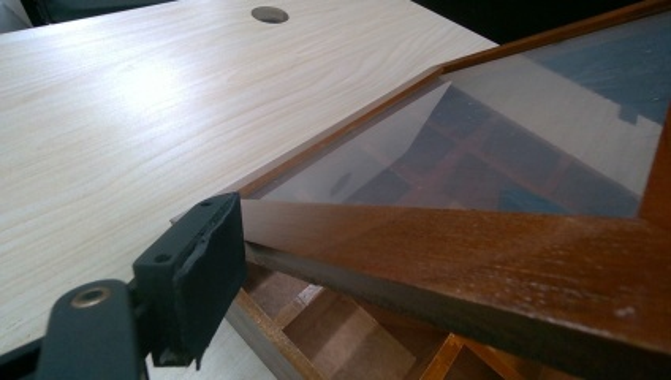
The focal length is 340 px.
Nearer to camera: the lid at pixel (x=475, y=254), or the spot at (x=318, y=41)?
lid at pixel (x=475, y=254)

Determine whether the spot at (x=179, y=155) or the spot at (x=83, y=239) is closer to the camera.
spot at (x=83, y=239)

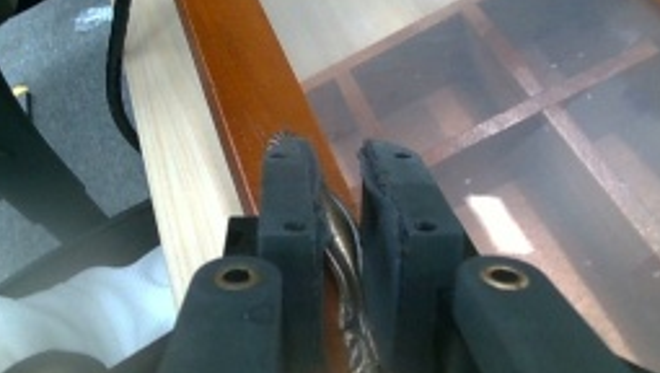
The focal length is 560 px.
Nearer to camera: the spot at (x=130, y=40), or the spot at (x=6, y=182)?
spot at (x=130, y=40)

Determine whether the spot at (x=81, y=216) or the spot at (x=73, y=288) is closer to the camera.
spot at (x=73, y=288)

